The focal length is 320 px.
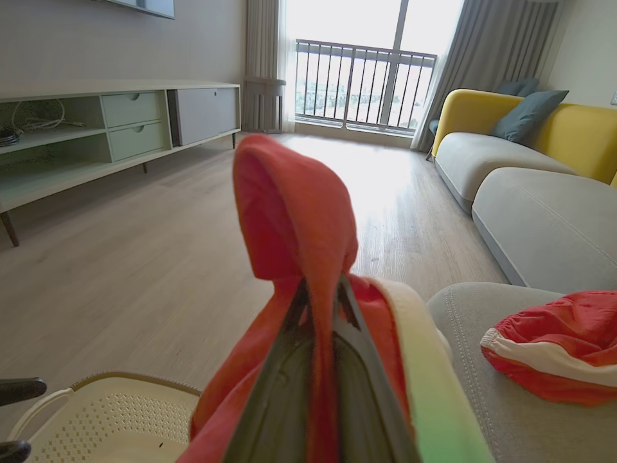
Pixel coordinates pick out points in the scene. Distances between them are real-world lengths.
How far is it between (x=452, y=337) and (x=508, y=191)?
1.05 meters

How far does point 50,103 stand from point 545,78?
374.6cm

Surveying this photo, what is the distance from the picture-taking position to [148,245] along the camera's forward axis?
1.24 m

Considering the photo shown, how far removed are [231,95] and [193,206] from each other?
131.8cm

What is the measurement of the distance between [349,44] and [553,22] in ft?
6.81

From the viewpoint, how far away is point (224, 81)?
3.12 meters

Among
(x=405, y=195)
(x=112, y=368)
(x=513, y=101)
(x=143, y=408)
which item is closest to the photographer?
(x=143, y=408)

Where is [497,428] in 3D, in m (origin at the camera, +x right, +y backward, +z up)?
(0.189, -0.307, -0.198)

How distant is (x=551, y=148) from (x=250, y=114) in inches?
112.83

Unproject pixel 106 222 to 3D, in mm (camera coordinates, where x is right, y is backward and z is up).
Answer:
(-869, -1390, 37)

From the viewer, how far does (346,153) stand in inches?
120.58

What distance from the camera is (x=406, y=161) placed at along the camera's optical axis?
2.94 metres

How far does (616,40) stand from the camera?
196.1cm

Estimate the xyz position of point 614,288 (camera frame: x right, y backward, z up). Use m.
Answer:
(0.667, -0.653, -0.124)

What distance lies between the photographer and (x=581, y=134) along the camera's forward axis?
1645mm

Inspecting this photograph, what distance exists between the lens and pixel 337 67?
12.473ft

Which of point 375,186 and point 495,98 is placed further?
point 495,98

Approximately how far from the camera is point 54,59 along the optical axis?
152.0 centimetres

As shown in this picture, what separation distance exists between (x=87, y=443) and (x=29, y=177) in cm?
119.2

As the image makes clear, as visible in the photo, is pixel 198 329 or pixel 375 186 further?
pixel 375 186

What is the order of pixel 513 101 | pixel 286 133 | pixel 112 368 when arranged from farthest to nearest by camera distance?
pixel 286 133
pixel 513 101
pixel 112 368

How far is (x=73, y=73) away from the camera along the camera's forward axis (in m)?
1.62

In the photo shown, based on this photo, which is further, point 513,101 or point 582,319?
point 513,101
